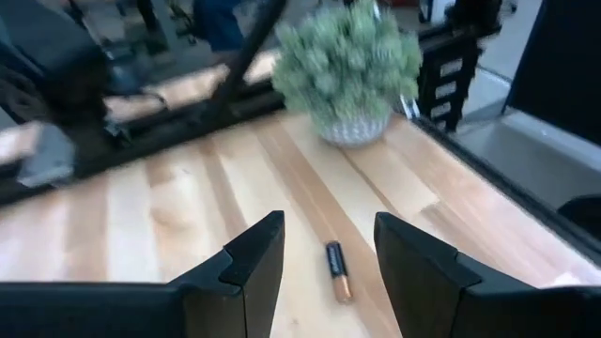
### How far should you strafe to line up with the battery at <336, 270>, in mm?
right by 16 mm

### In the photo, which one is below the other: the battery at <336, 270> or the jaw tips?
the battery at <336, 270>

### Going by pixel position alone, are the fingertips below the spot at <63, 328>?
no

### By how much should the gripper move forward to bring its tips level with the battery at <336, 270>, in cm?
about 10.5 cm

